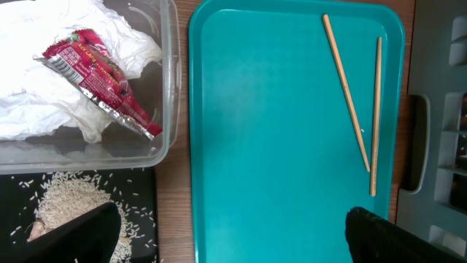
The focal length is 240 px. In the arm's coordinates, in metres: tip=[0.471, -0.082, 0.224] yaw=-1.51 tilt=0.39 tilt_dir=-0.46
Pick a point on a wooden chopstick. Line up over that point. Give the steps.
Wooden chopstick: at (326, 22)
Where the gripper would land: (199, 137)
Error right in the image ≈ 0.171 m
Error up in the image ≈ 0.157 m
Image right, in the arm's axes = (cos(yaw), sin(yaw)) = (cos(-1.51), sin(-1.51)) = (0.061, -0.998)
Image up, in the arm's axes = (-sin(yaw), cos(yaw)) = (0.998, 0.061)
Move = error right × image right + error up × image up = 0.171 × (0.061, -0.998) + 0.157 × (0.998, 0.061) = (0.167, -0.161) m
New position = tip + move = (0.471, -0.082) + (0.167, -0.161) = (0.638, -0.243) m
Length of the move = √(0.167² + (-0.161)²) = 0.232 m
Already lined up (within 0.02 m)? 0.232 ≥ 0.02, so no
